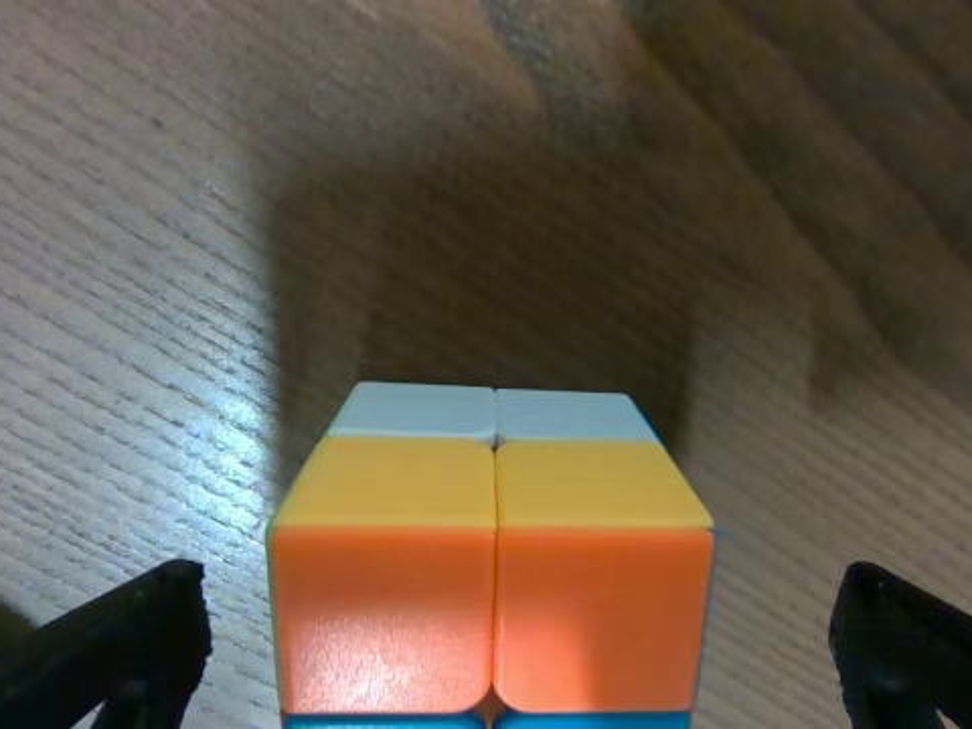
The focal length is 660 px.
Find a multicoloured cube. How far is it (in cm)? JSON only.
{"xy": [491, 529], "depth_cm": 7.2}
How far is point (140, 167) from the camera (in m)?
0.11
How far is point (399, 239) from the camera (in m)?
0.11
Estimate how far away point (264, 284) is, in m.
0.11
